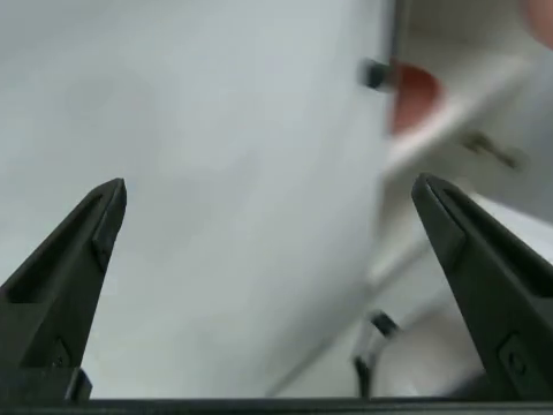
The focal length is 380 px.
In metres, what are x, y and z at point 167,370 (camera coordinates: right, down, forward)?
(-0.103, 0.155, 0.349)

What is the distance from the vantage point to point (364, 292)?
63.6 centimetres

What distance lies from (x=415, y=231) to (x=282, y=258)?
47.1 cm

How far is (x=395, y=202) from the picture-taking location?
816 millimetres

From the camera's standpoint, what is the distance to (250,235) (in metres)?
0.320

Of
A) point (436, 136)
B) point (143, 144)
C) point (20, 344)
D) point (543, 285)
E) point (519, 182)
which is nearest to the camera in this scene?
point (20, 344)

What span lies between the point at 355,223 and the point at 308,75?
23.2cm

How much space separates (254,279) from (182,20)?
0.804 ft

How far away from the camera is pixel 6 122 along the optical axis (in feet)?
0.502

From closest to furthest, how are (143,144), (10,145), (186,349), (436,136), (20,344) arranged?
(20,344) < (10,145) < (143,144) < (186,349) < (436,136)

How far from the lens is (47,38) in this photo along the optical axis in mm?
148

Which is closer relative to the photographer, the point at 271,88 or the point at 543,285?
the point at 543,285

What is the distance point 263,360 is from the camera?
497 millimetres

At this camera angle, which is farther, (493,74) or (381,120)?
(493,74)

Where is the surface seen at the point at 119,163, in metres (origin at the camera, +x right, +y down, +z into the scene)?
(-0.085, -0.024, 0.200)

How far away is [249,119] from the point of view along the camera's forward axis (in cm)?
24.8

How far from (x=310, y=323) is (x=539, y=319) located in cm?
48.6

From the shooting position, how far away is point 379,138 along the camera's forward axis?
0.388 meters

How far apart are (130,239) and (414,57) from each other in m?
0.597

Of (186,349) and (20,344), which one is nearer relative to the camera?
(20,344)

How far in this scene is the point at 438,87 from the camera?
572mm

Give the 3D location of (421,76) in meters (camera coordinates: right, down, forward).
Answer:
(0.215, -0.195, 0.583)

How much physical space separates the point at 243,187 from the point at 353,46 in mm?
130
